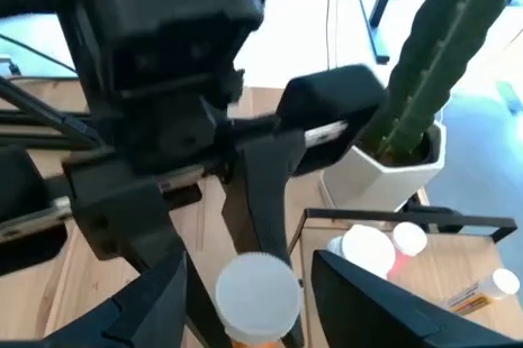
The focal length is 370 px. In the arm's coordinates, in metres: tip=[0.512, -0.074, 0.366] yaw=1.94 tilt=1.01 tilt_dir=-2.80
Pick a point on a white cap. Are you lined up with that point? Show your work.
White cap: at (257, 293)
Where the gripper would land, going straight down: (254, 265)
Offset right in the picture ≈ 0.001 m
Offset up in the picture ≈ -0.009 m
Picture right, in the arm's axes = (cos(yaw), sin(yaw)) = (cos(1.94), sin(1.94)) = (-0.361, 0.933)
Picture up, in the arm's axes = (-sin(yaw), cos(yaw)) = (-0.933, -0.361)
Move = offset right × picture right + offset up × picture up = 0.001 × (-0.361, 0.933) + (-0.009) × (-0.933, -0.361) = (0.008, 0.004) m
New position = tip + move = (0.512, -0.074) + (0.008, 0.004) = (0.520, -0.070) m
Distance to move = √(0.008² + 0.004²) = 0.009 m
Lined up (within 0.02 m)? 0.009 < 0.02, so yes
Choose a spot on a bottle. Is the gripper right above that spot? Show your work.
Bottle: at (364, 247)
Where the gripper would land, going straight down: (254, 265)
Offset right in the picture ≈ 0.100 m
Offset up in the picture ≈ 0.084 m
Picture right, in the arm's axes = (cos(yaw), sin(yaw)) = (cos(1.94), sin(1.94)) = (-0.361, 0.933)
Picture up, in the arm's axes = (-sin(yaw), cos(yaw)) = (-0.933, -0.361)
Move = offset right × picture right + offset up × picture up = 0.100 × (-0.361, 0.933) + 0.084 × (-0.933, -0.361) = (-0.114, 0.063) m
New position = tip + move = (0.512, -0.074) + (-0.114, 0.063) = (0.398, -0.011) m
Distance to move = √((-0.114)² + 0.063²) = 0.130 m
Lined up (within 0.02 m)? 0.130 ≥ 0.02, so no
